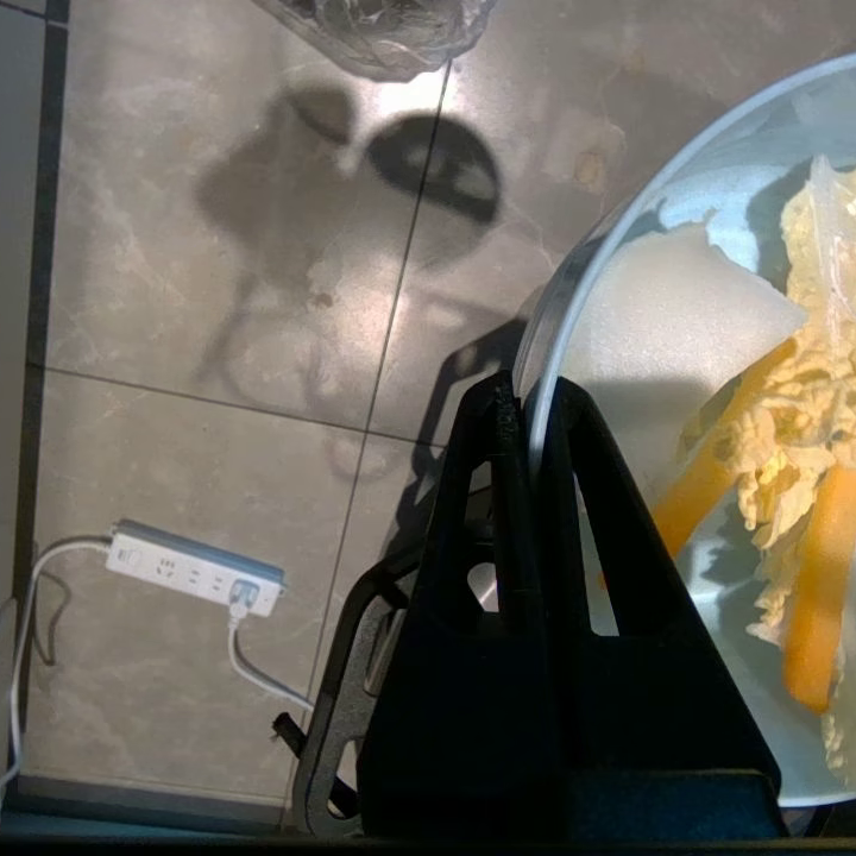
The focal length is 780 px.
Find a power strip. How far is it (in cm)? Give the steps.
Position in the image: (153, 556)
Endpoints: (112, 543), (279, 594)
Apparent span = sqrt((279 - 112)^2 + (594 - 543)^2) = 175 px
Physical span: about 21.5 cm
Depth = focal length * physical span / apparent span = 780 * 21.5 / 175 = 95.8 cm
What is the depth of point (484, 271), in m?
0.90
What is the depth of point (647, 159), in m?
0.87
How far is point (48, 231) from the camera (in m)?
0.84
